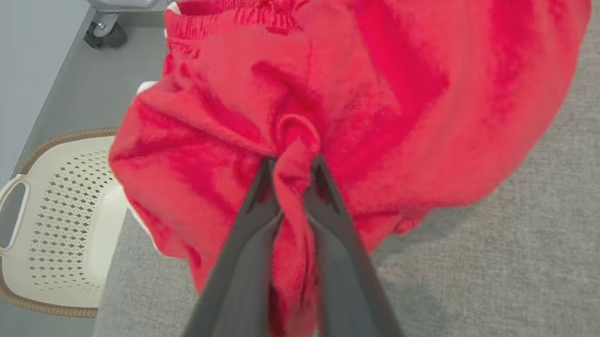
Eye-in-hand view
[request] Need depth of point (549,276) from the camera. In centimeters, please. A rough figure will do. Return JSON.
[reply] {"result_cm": 14}
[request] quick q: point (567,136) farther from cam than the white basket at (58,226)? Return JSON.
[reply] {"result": false}
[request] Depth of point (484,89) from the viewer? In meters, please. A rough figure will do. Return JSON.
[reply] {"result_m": 0.12}
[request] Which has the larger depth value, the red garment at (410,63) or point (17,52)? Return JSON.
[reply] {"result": "point (17,52)"}
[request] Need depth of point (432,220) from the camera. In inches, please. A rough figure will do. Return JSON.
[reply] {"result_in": 6}
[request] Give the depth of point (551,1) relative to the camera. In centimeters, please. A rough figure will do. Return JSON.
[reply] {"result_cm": 13}
